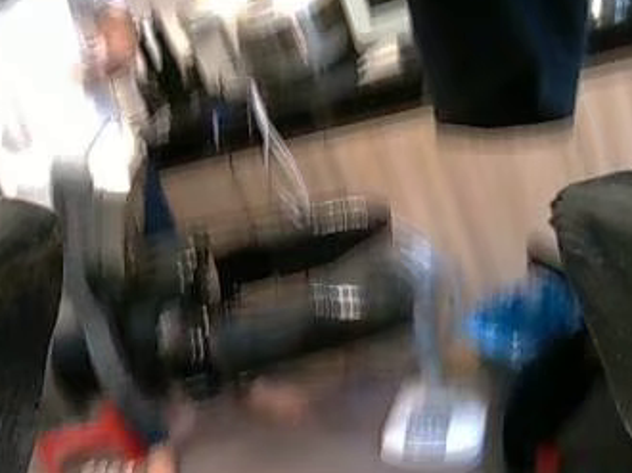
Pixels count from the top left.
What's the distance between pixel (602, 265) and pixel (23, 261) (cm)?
6.5 centimetres
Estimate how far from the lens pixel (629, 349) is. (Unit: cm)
8.7 centimetres
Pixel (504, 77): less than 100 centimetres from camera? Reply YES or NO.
YES
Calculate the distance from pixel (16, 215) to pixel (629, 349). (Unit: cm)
7.0 centimetres
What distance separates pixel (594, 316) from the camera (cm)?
9.7 centimetres
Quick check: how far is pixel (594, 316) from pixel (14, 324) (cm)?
6.8 centimetres
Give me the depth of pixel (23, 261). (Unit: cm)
8.1 centimetres
